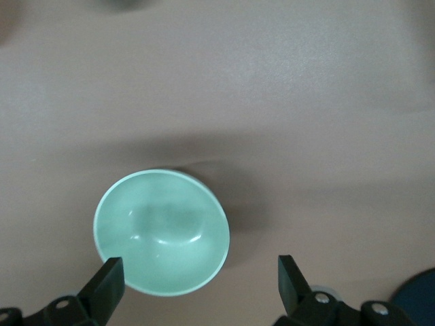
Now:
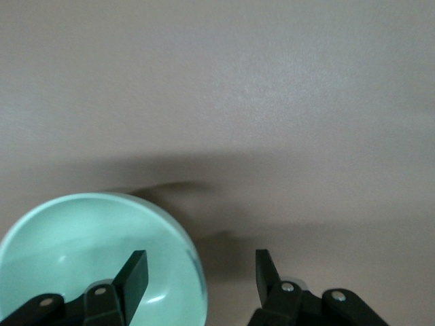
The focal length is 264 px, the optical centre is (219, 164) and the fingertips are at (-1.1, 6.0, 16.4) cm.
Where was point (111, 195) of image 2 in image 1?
[165, 170]
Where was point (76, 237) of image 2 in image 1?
[143, 201]
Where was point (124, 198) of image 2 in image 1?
[176, 173]
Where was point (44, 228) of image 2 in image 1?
[121, 196]
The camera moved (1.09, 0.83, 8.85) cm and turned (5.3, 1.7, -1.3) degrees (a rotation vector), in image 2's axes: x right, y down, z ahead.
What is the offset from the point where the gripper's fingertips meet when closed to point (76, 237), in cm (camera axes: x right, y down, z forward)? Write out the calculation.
In image 1: (143, 201)
Lens distortion: small
With the camera's turn undone = (143, 201) rotated by (-5.3, -1.7, 1.3) degrees = (132, 225)
Shift in x = 132 - 76 = 56 px
Pixels from centre = 132 - 219 = -87 px
Depth = (focal length * move right - pixels from centre * move ahead) / shift = (264 * 1.09 - (-87) * 8.85) / 56 = (287.76 - (-769.95)) / 56 = 1057.71 / 56 = 18.9 cm
Right of the camera = (x - centre x) * depth / focal length = (76 - 219) * 18.9 / 264 = -10.2 cm
Down from the camera = (y - centre y) * depth / focal length = (237 - 164) * 18.9 / 264 = 5.2 cm
From the fingertips = (right, down, depth) - fingertips = (-10.2, 5.2, 18.9) - (-1.1, 6.0, 16.4) = (-9.1, -0.8, 2.5) cm
Between the fingers? no
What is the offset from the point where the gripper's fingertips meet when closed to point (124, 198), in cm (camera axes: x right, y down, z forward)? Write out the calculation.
In image 1: (176, 173)
Lens distortion: small
With the camera's turn undone = (176, 173) rotated by (-5.3, -1.7, 1.3) degrees = (167, 197)
Shift in x = 167 - 124 = 43 px
Pixels from centre = 167 - 219 = -52 px
Depth = (focal length * move right - pixels from centre * move ahead) / shift = (264 * 1.09 - (-52) * 8.85) / 43 = (287.76 - (-460.2)) / 43 = 747.96 / 43 = 17.4 cm
Right of the camera = (x - centre x) * depth / focal length = (124 - 219) * 17.4 / 264 = -6.3 cm
Down from the camera = (y - centre y) * depth / focal length = (198 - 164) * 17.4 / 264 = 2.2 cm
From the fingertips = (right, down, depth) - fingertips = (-6.3, 2.2, 17.4) - (-1.1, 6.0, 16.4) = (-5.2, -3.8, 1.0) cm
Between the fingers? no
